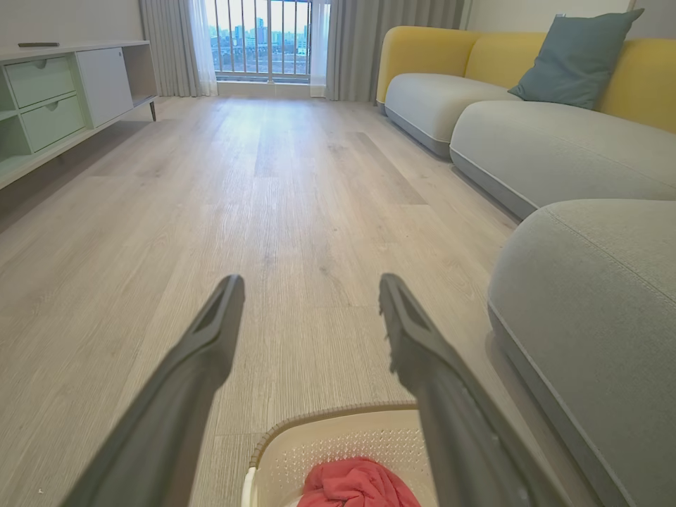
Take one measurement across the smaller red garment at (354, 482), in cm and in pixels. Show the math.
Actual size ≈ 13.4 cm
Edge pixels: (305, 482), (402, 482)
Size in the image = 402 − 305 = 97 px
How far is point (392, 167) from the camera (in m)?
1.777
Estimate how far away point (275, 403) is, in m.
0.623
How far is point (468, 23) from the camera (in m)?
3.196
